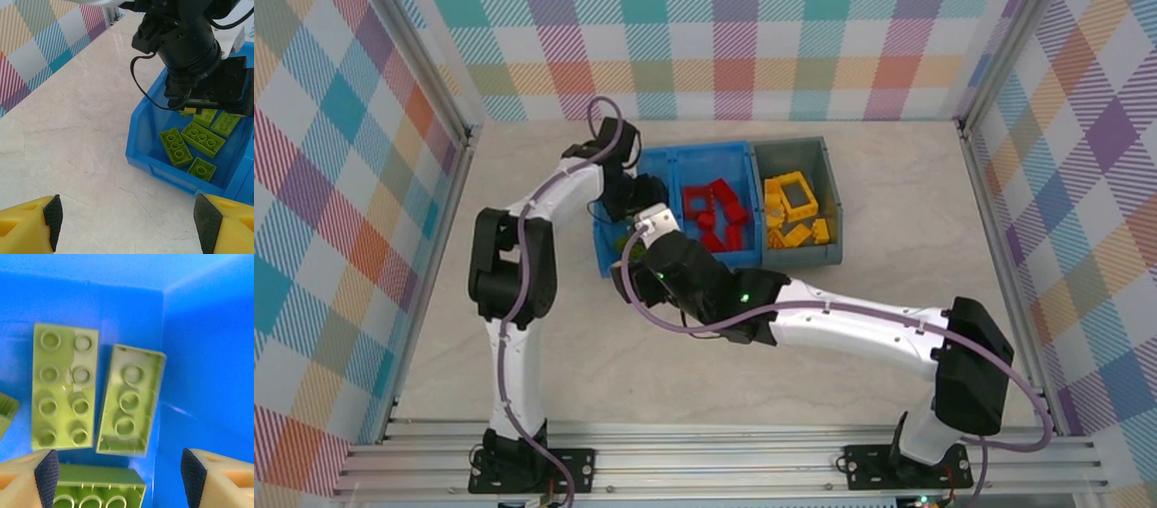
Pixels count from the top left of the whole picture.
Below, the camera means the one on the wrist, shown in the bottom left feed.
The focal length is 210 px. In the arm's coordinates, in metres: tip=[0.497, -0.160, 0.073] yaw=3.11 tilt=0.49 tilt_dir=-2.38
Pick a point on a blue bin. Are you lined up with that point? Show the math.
Blue bin: pixel (217, 360)
Where the gripper would land: (98, 433)
Offset right in the picture ≈ 0.051 m
Offset up in the picture ≈ 0.045 m
Picture right, in the arm's axes = (cos(yaw), sin(yaw)) = (cos(3.11), sin(3.11)) = (-1.000, 0.032)
Picture up, in the arm's axes = (-sin(yaw), cos(yaw)) = (-0.032, -1.000)
Move = offset right × picture right + offset up × picture up = 0.051 × (-1.000, 0.032) + 0.045 × (-0.032, -1.000) = (-0.052, -0.043) m
Target = tip + move = (0.497, -0.160) + (-0.052, -0.043) = (0.445, -0.203) m
Distance to move = √((-0.052)² + (-0.043)²) = 0.067 m
Lined up (within 0.02 m)? 0.067 ≥ 0.02, so no
